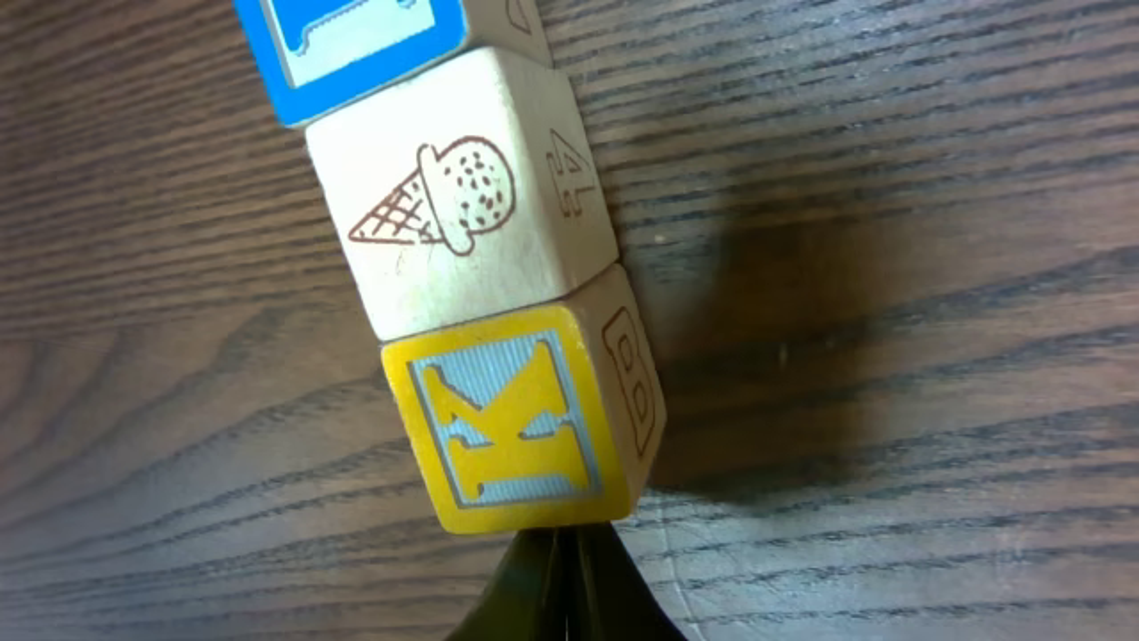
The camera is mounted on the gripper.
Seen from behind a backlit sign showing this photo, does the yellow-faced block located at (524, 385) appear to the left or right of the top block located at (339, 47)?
Left
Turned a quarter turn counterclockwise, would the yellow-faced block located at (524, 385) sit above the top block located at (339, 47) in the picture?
Yes
